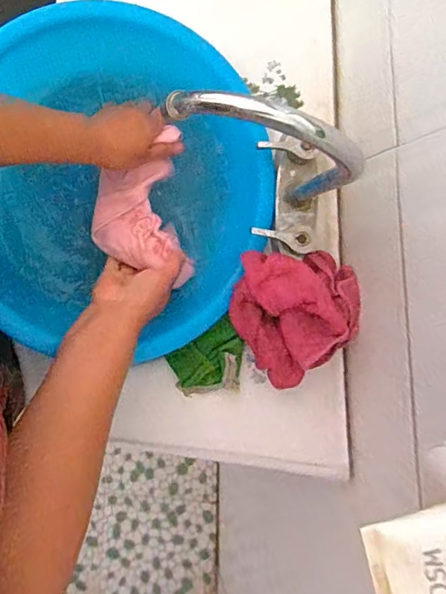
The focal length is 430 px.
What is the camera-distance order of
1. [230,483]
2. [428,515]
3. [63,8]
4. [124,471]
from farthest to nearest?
1. [230,483]
2. [124,471]
3. [63,8]
4. [428,515]

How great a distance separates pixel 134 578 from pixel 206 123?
49.15 inches

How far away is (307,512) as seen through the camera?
135.1cm

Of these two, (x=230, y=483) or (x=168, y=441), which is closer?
(x=168, y=441)

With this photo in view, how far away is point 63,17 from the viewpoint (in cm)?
36.3

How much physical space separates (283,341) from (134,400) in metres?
0.185

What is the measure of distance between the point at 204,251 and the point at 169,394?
0.167 m

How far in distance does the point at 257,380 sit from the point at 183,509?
0.934 metres

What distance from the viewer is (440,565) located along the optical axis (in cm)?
26.1

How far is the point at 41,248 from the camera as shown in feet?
1.630

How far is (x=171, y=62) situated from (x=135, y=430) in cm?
42.7

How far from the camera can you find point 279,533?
4.485ft

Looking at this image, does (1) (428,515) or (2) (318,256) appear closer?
(1) (428,515)

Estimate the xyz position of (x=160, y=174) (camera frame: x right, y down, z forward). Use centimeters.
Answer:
(-7.5, -15.0, 50.1)

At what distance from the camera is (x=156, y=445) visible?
1.779 ft

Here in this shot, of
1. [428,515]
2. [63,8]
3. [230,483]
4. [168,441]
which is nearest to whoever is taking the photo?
[428,515]

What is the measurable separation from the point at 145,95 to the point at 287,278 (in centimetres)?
27.1

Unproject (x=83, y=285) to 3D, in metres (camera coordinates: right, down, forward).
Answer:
(-0.171, -0.017, 0.517)

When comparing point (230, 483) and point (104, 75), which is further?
point (230, 483)

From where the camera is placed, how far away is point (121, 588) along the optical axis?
52.61 inches

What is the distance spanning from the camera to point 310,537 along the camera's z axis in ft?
4.359

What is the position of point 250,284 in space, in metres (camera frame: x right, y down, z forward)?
(0.023, -0.021, 0.488)

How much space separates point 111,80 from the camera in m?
0.460
